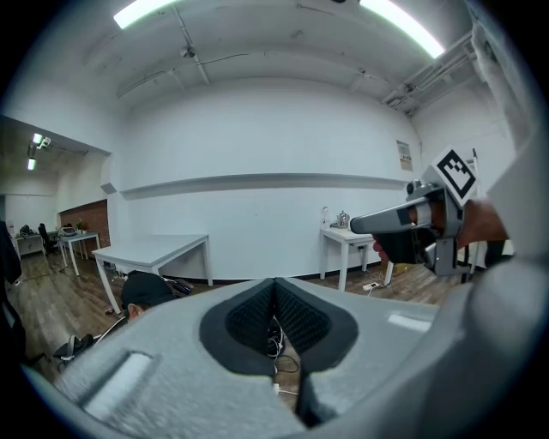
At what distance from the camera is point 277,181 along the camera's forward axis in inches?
66.17

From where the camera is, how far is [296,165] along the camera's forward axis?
5.061 ft

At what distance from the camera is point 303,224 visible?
5.687 ft

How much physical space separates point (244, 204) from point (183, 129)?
141.1 centimetres

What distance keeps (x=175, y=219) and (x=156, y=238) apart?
0.392 metres

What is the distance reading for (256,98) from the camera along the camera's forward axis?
4.733ft

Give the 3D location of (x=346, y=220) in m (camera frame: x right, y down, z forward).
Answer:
(0.984, 0.062, 1.617)

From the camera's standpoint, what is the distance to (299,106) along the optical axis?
4.890 feet

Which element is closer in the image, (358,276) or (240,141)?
(240,141)

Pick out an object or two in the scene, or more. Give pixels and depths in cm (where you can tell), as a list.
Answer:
- small white bench (347, 234): 125.4 cm
- long white bench (150, 253)

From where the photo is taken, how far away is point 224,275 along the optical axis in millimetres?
1718

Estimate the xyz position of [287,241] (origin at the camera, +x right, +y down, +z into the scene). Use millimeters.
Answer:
(188, 342, 1737)

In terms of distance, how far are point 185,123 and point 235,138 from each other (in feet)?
2.775

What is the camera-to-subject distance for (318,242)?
5.779 feet

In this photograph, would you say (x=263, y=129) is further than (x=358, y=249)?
No

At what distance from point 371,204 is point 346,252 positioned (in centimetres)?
115.2

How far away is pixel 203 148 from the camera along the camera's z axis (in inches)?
57.20
